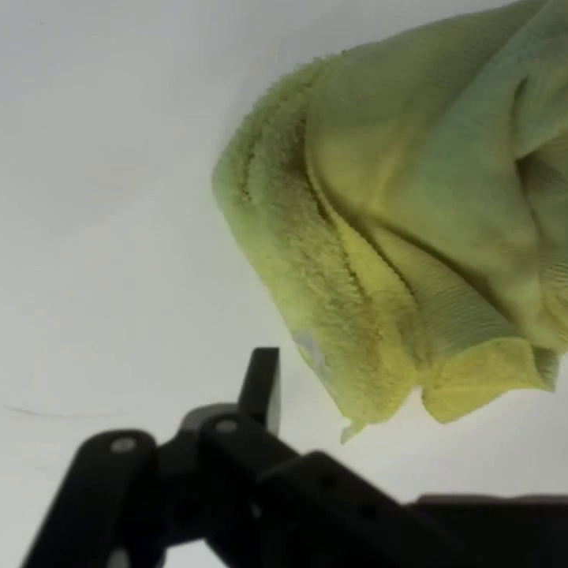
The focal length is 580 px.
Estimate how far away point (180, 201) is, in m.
0.251
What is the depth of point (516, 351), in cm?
19.7
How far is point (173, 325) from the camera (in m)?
0.270
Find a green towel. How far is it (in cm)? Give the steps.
Position in the image: (431, 172)
Opposite edges: (395, 35), (508, 390)
Span in pixels = √((508 − 395)² + (390 − 35)²) = 373 px
Physical span ≈ 13.0 cm
Depth = focal length × physical span ÷ span in pixels = 580 × 13.0 ÷ 373 = 20.2 cm
